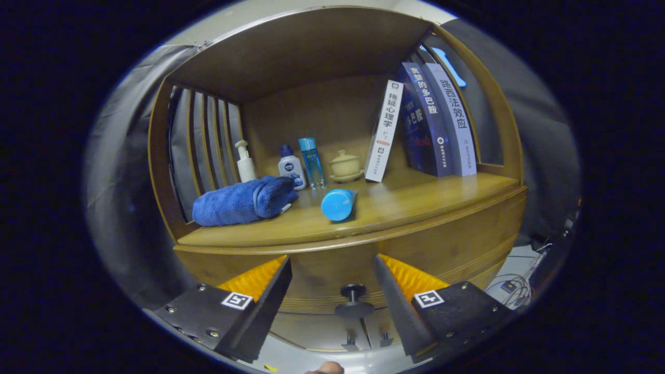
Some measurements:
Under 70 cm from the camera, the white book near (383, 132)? yes
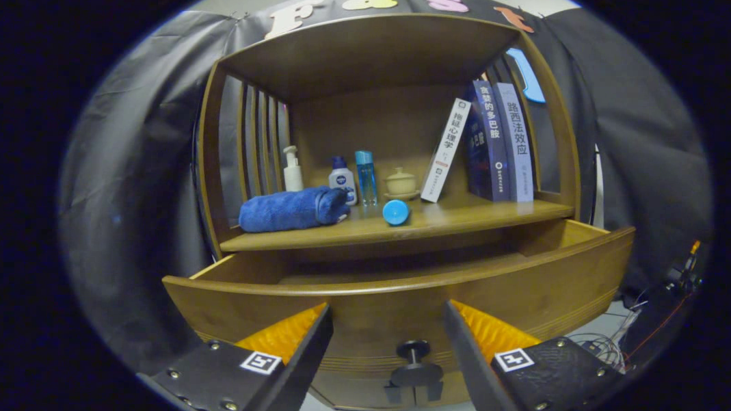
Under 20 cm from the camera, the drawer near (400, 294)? yes
